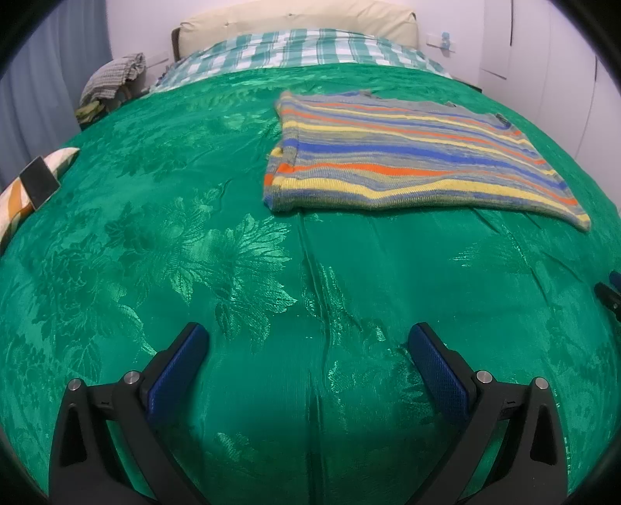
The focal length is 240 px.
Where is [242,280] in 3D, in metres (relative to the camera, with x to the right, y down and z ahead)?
(-0.031, 0.012, 0.116)

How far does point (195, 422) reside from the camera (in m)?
0.073

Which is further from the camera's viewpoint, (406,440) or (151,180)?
(151,180)

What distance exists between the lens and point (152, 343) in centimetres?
9.3

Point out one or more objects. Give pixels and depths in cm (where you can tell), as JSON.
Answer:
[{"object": "green floral bedspread", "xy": [233, 264], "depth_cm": 12.1}, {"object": "dark phone", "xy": [39, 183]}, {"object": "striped knit sweater", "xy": [411, 163], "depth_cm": 16.5}]

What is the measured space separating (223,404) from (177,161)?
0.702 ft

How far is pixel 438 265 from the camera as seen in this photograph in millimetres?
117

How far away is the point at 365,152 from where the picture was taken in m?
0.174

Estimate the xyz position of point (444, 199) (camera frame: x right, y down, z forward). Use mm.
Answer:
(95, -39, 140)

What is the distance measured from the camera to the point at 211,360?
9.1 cm

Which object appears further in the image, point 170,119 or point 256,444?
point 170,119

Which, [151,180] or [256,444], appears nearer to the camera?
[256,444]

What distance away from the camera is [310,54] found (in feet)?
2.846

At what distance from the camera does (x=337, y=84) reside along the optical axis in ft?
1.152

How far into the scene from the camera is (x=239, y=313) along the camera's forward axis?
0.344 feet

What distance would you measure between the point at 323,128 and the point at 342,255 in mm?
145

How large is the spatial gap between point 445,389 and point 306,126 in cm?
23.1

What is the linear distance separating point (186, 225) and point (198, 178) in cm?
5.5
